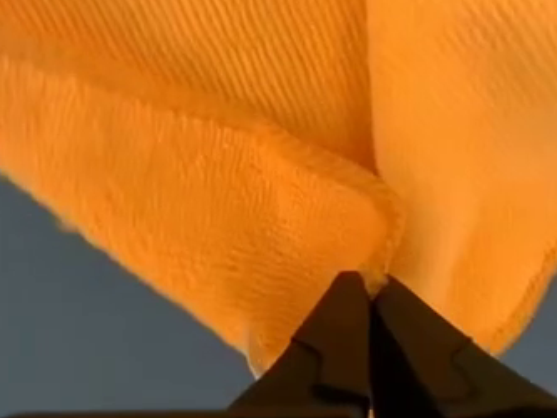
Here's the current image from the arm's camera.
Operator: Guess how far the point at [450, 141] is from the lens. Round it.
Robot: 11cm.
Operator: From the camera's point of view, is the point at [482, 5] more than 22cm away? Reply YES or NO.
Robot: NO.
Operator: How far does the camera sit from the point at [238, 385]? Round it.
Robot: 13cm.
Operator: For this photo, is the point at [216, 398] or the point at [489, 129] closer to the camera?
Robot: The point at [489, 129].
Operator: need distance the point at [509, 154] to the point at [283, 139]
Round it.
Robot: 5cm.
